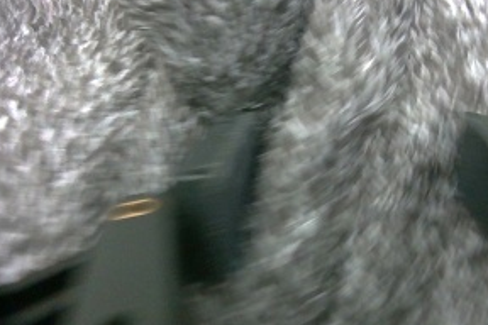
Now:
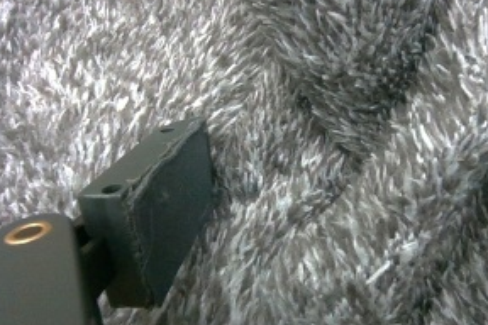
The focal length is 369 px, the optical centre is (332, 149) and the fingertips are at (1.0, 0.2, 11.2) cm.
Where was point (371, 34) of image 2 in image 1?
[251, 36]
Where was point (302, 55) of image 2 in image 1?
[187, 58]
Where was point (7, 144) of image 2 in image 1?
out of view
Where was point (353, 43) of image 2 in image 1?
[235, 44]
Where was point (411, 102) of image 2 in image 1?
[290, 97]
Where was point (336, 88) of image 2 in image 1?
[224, 88]
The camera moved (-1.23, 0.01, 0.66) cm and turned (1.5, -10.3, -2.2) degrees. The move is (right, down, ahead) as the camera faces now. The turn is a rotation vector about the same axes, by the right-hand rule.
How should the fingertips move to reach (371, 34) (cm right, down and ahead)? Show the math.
Same point in image 1: (251, 36)
Lens distortion: small
Without the rotation = (251, 36) rotated by (-1.5, 10.3, 2.2) degrees = (323, 47)
Disparity in x = 323 - 371 = -48 px
Pixels from centre = 323 - 332 = -9 px
Depth = (focal length · move right - pixels from centre · move ahead) / disparity = (369 · (-1.23) - (-9) · 0.66) / (-48) = (-453.87 - (-5.94)) / (-48) = -447.93 / (-48) = 9.3 cm
Right of the camera = (x - centre x) · depth / focal length = (371 - 332) · 9.3 / 369 = 1.0 cm
Down from the camera = (y - centre y) · depth / focal length = (34 - 149) · 9.3 / 369 = -2.9 cm
Offset = (right, down, depth) - fingertips = (1.0, -2.9, 9.3) - (1.0, 0.2, 11.2) = (0.0, -3.1, -1.9) cm
Is that point where the fingertips would close? no
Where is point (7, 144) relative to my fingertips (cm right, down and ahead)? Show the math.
Same point in image 1: out of view, so can't triangulate
Depth ≈ 11.7 cm
Right of the camera = (x - centre x) · depth / focal length = (7 - 332) · 11.7 / 369 = -10.3 cm
Down from the camera = (y - centre y) · depth / focal length = (144 - 149) · 11.7 / 369 = -0.2 cm
Offset = (right, down, depth) - fingertips = (-10.3, -0.2, 11.7) - (1.0, 0.2, 11.2) = (-11.3, -0.4, 0.5) cm
Is that point where the fingertips would close? no
